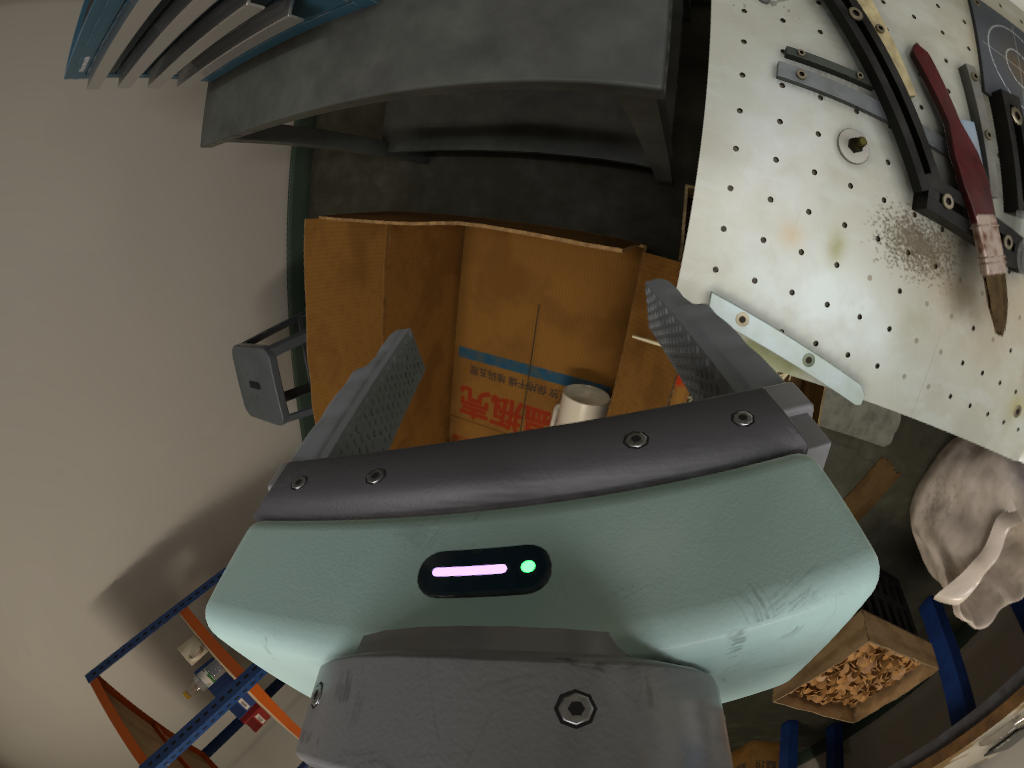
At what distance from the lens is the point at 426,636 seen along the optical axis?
3.9 cm

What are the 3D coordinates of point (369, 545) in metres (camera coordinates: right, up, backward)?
(-0.023, -0.026, -0.059)

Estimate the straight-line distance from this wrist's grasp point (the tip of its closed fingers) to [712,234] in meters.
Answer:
0.163

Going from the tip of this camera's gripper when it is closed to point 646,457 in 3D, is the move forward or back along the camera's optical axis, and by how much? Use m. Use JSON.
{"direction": "back", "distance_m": 0.120}

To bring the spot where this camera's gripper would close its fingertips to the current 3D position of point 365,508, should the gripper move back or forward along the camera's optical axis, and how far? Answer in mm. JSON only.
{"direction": "back", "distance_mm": 116}

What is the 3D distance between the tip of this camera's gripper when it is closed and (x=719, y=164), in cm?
18.8

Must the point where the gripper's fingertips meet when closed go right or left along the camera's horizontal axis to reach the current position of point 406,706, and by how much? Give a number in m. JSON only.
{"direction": "left", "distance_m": 0.018}

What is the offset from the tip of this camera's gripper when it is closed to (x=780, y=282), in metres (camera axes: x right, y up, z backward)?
(0.181, 0.045, -0.048)

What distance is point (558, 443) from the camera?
0.237ft

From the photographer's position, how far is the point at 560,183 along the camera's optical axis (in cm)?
96.9

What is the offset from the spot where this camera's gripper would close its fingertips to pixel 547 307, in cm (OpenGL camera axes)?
(9.1, 18.7, -91.9)

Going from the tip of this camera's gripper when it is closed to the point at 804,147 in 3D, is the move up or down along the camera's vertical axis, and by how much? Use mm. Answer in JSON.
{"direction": "up", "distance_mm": 136}

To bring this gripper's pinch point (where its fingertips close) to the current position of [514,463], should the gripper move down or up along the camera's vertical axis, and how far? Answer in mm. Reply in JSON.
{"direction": "down", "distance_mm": 41}

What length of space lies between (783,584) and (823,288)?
277mm

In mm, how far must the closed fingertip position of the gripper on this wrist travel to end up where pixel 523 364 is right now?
1010

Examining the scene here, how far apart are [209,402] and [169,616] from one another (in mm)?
789

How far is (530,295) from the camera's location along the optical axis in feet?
3.628

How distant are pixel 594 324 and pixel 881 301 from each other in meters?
0.872

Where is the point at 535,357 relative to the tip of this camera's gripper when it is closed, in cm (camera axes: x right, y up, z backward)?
(6.1, 5.1, -98.6)

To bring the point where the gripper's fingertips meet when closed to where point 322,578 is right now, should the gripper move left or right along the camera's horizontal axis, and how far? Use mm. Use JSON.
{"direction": "left", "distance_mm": 38}
